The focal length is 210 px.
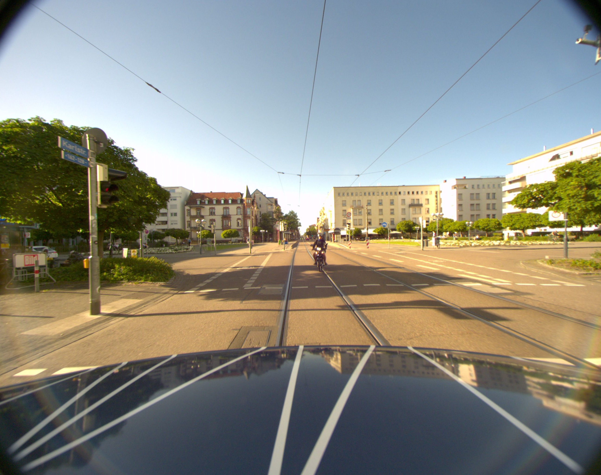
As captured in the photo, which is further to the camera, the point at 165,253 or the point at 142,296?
the point at 165,253

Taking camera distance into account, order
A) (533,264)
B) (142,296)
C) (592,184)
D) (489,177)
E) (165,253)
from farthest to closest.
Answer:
(489,177) > (165,253) > (533,264) > (592,184) > (142,296)

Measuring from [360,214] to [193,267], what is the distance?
65000 mm

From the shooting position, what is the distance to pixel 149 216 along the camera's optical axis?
34.4 feet

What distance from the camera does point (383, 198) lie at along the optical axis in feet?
237

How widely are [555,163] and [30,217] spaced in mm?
71999

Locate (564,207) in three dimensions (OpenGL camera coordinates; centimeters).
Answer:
(1110, 134, -890)

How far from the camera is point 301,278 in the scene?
28.0 ft

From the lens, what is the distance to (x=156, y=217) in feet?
36.7

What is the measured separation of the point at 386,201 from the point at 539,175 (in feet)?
114

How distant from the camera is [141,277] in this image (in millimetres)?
8068

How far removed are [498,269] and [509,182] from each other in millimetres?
62041

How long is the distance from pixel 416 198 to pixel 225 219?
217 ft

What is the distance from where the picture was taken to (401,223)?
6527cm

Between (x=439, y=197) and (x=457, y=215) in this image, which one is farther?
(x=439, y=197)

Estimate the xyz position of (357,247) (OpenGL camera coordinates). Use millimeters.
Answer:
(7525, -1022, -28557)

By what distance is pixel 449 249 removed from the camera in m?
21.8

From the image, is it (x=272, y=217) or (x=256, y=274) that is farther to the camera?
(x=272, y=217)

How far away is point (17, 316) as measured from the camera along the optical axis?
4.74 m

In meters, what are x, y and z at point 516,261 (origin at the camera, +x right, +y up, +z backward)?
(12.52, -1.26, -12.30)

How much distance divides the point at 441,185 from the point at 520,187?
2400 centimetres

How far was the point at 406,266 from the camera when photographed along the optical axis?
10732 mm

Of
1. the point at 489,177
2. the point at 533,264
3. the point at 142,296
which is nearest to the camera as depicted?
the point at 142,296
